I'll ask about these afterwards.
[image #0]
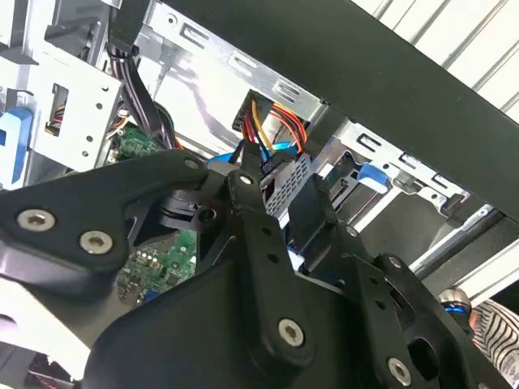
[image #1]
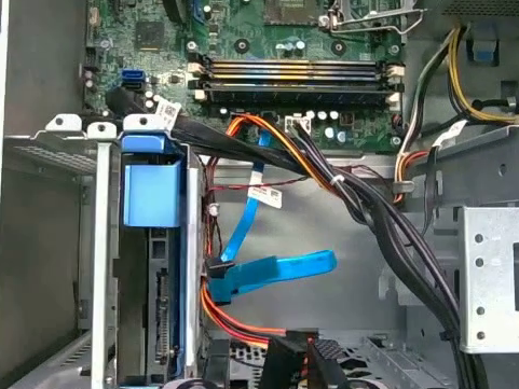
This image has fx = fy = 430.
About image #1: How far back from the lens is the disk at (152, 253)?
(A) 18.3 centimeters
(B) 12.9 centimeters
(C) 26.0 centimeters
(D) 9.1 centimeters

(A)

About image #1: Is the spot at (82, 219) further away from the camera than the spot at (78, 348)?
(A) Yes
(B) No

(A)

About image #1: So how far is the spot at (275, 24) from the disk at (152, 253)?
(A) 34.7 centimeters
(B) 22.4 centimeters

(B)

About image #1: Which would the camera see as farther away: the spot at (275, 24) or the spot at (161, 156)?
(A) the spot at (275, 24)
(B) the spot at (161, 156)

(A)

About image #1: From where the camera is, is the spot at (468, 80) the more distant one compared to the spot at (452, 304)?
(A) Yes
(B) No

(A)

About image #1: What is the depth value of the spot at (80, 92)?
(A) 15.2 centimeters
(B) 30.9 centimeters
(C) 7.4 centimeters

(B)

